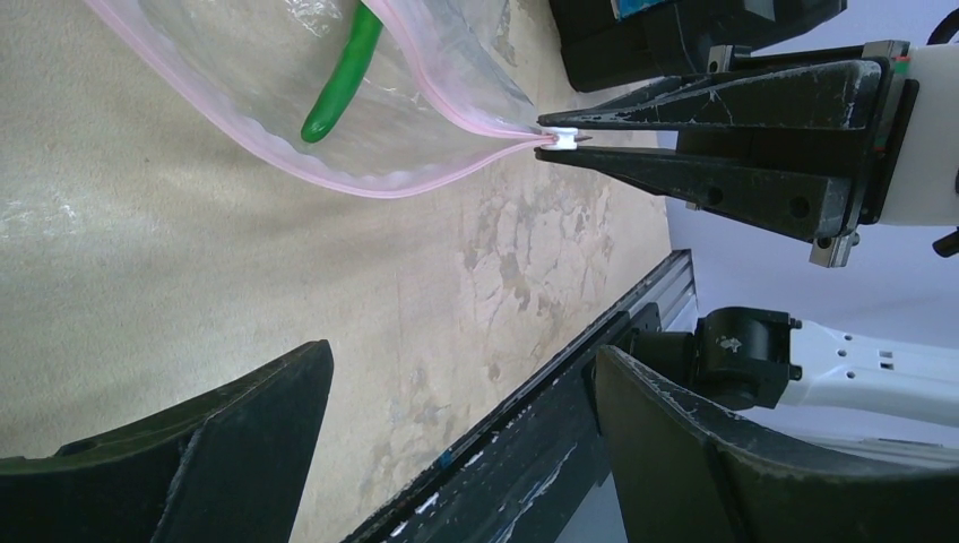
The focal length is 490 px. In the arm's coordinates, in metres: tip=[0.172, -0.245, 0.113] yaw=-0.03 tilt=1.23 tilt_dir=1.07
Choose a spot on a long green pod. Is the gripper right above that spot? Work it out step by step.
Long green pod: pixel (344, 82)
Going straight down, the gripper lands at: (275, 352)
Offset right in the image ≈ -0.002 m
Offset up in the image ≈ 0.111 m
Image right, in the arm's axes = (cos(yaw), sin(yaw)) = (cos(-0.03), sin(-0.03)) = (1.000, -0.030)
Image up, in the arm's axes = (-sin(yaw), cos(yaw)) = (0.030, 1.000)
Move = offset right × image right + offset up × image up = -0.002 × (1.000, -0.030) + 0.111 × (0.030, 1.000) = (0.001, 0.111) m
New position = tip + move = (0.172, -0.245) + (0.001, 0.111) = (0.173, -0.134) m
Distance to move = √(0.001² + 0.111²) = 0.111 m
Lined up (within 0.02 m)? 0.111 ≥ 0.02, so no
